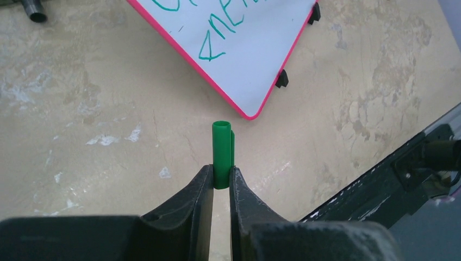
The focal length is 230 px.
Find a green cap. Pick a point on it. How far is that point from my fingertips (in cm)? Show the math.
Where the fingertips would meet: at (221, 171), depth ≈ 14.8 cm
Green cap: at (222, 147), depth ≈ 13.4 cm
Ahead = object depth - fingertip depth = 13.4 - 14.8 = -1.4 cm
Right of the fingertips ≈ 0.1 cm
Down from the fingertips ≈ -1.6 cm
Straight-line distance = sqrt(ahead^2 + right^2 + down^2) = sqrt((-1.4)^2 + 0.1^2 + (-1.6)^2) = 2.1 cm
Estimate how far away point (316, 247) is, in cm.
3.1
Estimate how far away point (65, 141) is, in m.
0.30
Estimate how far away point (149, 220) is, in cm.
6.6
